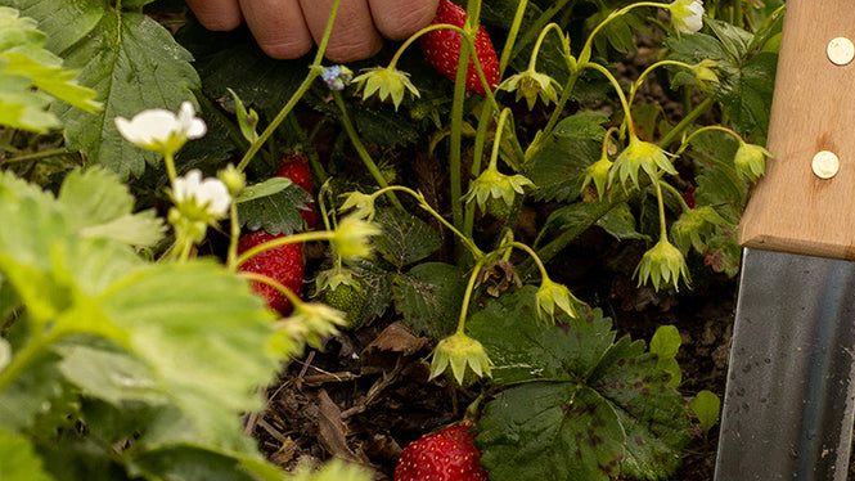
If you measured straight from the wooden tool handle at (828, 116) to the metal blade at (784, 425) with a ruler, what would you get?
~9.5 cm.
Depth estimate for the metal blade at (784, 425), please.
~58.8 cm.
Taking depth into account, what's the distance between the green leaf at (571, 407) and the hori hori knife at (804, 290)?
~8.9 cm.
